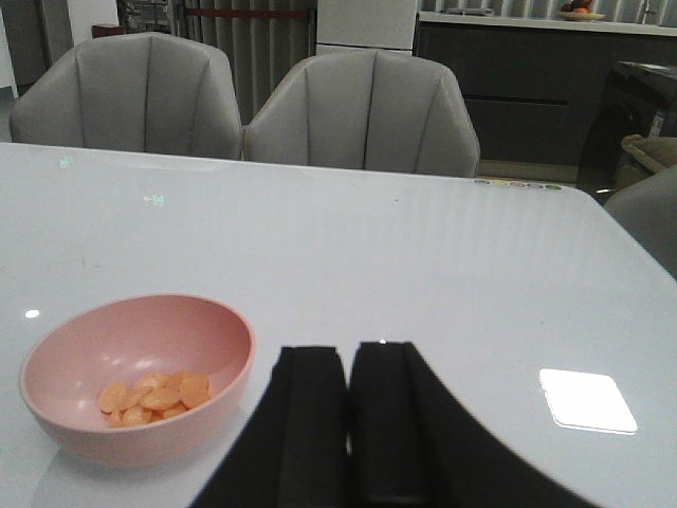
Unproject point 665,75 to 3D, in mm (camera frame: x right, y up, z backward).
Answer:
(1033, 520, -1642)

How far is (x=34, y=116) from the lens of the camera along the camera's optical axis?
1.092 meters

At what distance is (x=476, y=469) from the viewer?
7.2 cm

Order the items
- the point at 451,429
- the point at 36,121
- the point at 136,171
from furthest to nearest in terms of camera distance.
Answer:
the point at 36,121 > the point at 136,171 > the point at 451,429

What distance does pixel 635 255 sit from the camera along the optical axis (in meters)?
0.624

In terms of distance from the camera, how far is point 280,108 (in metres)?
1.094

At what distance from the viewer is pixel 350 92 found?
3.736ft

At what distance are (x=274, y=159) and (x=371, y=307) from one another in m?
0.667

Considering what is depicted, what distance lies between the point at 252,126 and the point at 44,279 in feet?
2.091

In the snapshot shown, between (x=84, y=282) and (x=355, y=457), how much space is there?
490mm

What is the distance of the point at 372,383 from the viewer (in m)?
0.103

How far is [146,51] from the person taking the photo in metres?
1.175

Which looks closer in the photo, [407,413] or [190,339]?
[407,413]

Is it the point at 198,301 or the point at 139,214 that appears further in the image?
the point at 139,214

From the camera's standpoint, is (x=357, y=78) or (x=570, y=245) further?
(x=357, y=78)

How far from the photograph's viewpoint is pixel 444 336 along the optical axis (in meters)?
0.456

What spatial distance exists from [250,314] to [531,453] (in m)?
0.251

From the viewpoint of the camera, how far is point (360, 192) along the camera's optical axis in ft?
2.555

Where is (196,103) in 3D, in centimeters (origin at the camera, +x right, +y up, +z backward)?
(-30.1, 29.9, -112.9)

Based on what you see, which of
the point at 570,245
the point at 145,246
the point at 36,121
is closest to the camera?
the point at 145,246

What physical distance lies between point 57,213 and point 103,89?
0.610 metres

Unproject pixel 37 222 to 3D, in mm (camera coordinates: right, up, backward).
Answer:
(-354, 23, -625)

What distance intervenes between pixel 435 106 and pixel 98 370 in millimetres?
881
